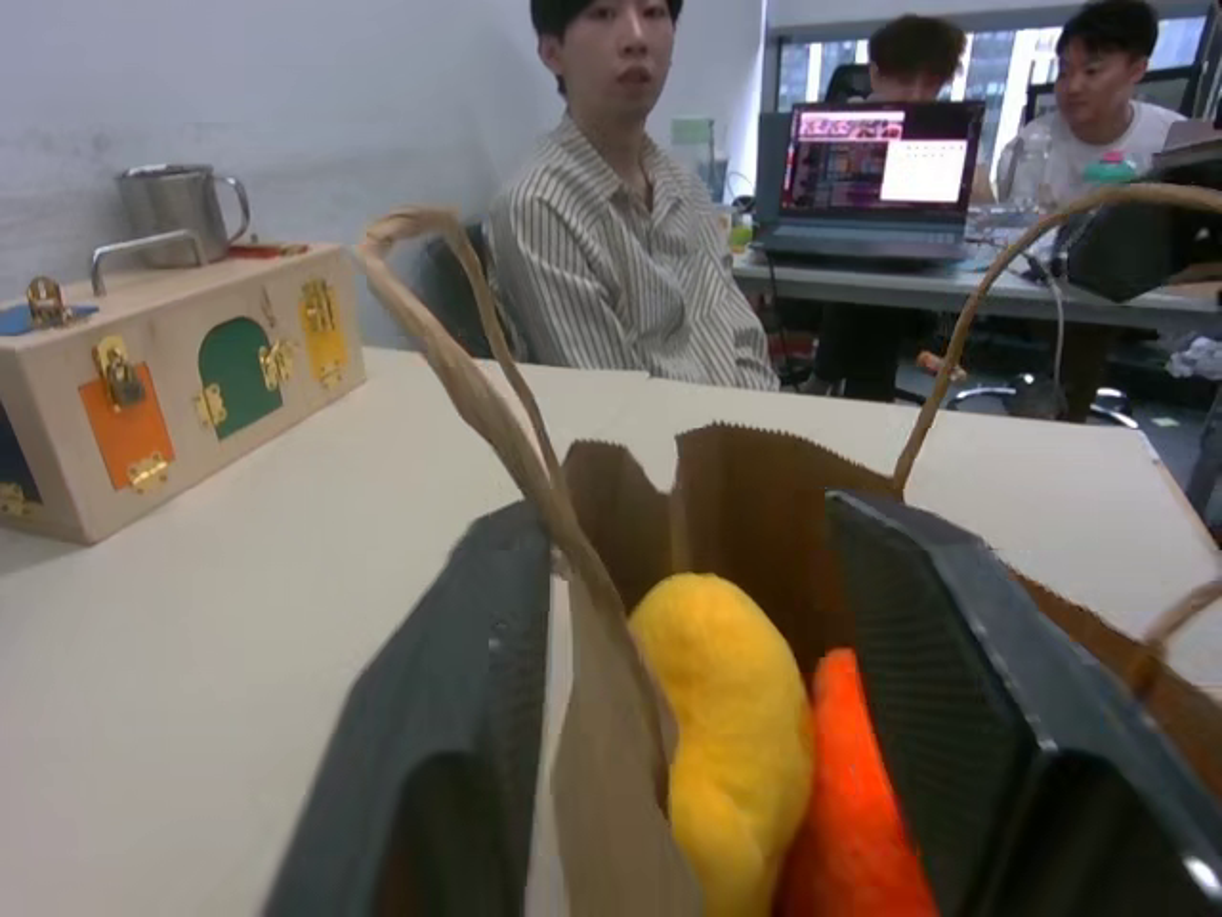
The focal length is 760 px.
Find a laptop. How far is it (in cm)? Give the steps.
Pixel: (875, 172)
Edges: (774, 175), (971, 182)
Apparent span = sqrt((971 - 774)**2 + (182 - 175)**2) = 197 px
True span ~ 33.6 cm
Depth = focal length * true span / apparent span = 760 * 33.6 / 197 = 129.6 cm
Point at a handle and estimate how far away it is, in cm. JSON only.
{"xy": [180, 237], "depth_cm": 74.5}
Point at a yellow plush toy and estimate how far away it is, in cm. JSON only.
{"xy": [728, 673], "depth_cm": 19.2}
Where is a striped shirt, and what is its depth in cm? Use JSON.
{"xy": [608, 285], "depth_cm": 98.9}
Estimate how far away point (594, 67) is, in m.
0.95
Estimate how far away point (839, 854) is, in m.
0.18
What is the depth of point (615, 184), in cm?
100.1
